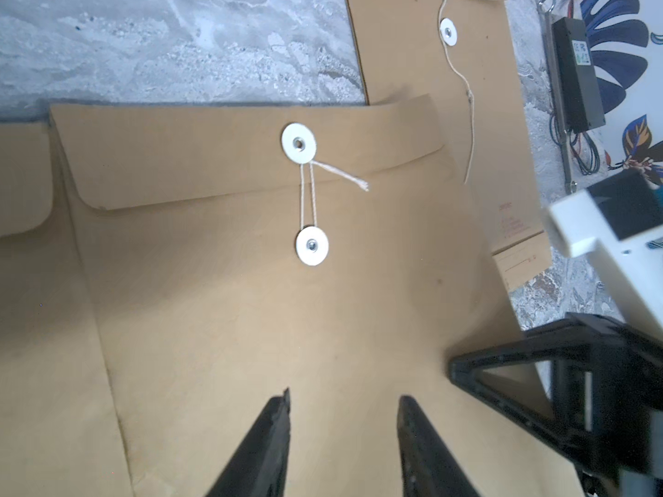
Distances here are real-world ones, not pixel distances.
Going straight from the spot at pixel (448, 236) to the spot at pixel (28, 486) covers 26.4cm.
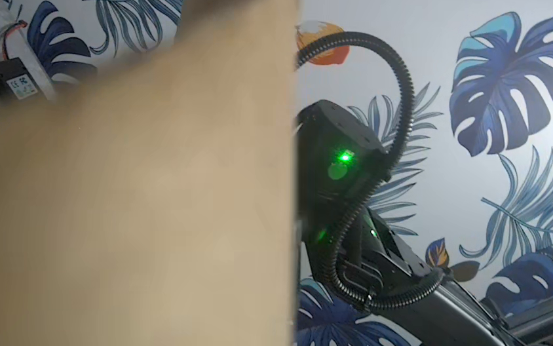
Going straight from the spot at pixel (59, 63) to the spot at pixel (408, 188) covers 66.1cm.
